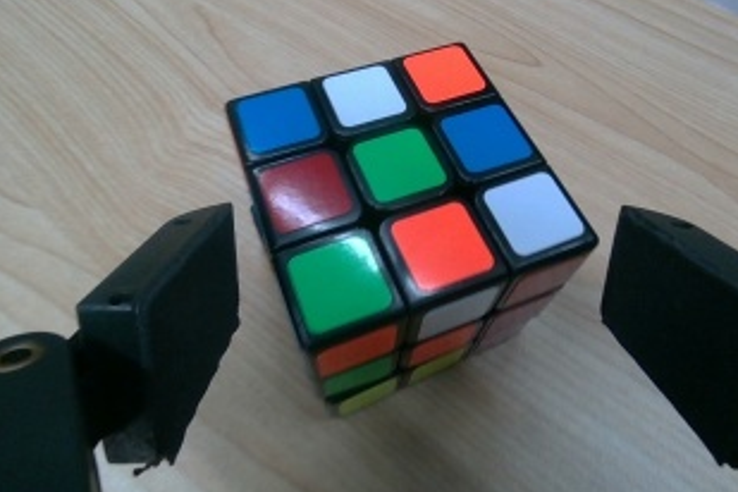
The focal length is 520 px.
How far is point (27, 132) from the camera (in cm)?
17.3
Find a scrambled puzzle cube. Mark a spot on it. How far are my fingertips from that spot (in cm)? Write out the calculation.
Where the fingertips would meet: at (410, 254), depth: about 11.2 cm
Scrambled puzzle cube: at (428, 235), depth: about 9.2 cm
Forward = object depth - fingertip depth = 9.2 - 11.2 = -2.0 cm
Right of the fingertips: about 0.2 cm
Down from the fingertips: about -0.5 cm
Distance = sqrt(forward^2 + right^2 + down^2) = sqrt((-2.0)^2 + 0.2^2 + (-0.5)^2) = 2.1 cm
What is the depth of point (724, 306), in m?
0.070
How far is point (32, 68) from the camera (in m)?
0.189
